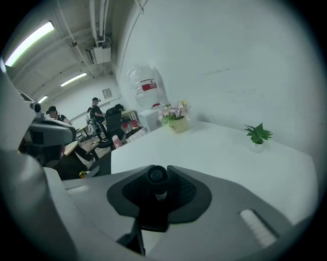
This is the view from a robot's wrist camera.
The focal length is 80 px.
<question>Which sits further from the lens, the spot at [172, 75] or the spot at [216, 132]?</question>
<answer>the spot at [172, 75]</answer>
<question>depth of the spot at [226, 104]
A rough figure will do. Don't use digits.</question>
<answer>fourteen inches</answer>
<question>Which sits closer to the camera, the spot at [229, 81] or the spot at [197, 80], in this frame?</question>
<answer>the spot at [229, 81]</answer>
<question>what is distance of the spot at [139, 150] to the camera
A rough figure will do. Don't use digits.</question>
<answer>sixteen inches</answer>
<question>Looking at this photo, what's the depth of the spot at [151, 147]? A rough figure will do. Don't use digits.</question>
<answer>fifteen inches</answer>
<question>What is the Euclidean distance between the spot at [139, 150] and the spot at [226, 104]? A rough figure will do. Don't use digits.</question>
<answer>twenty-two inches</answer>
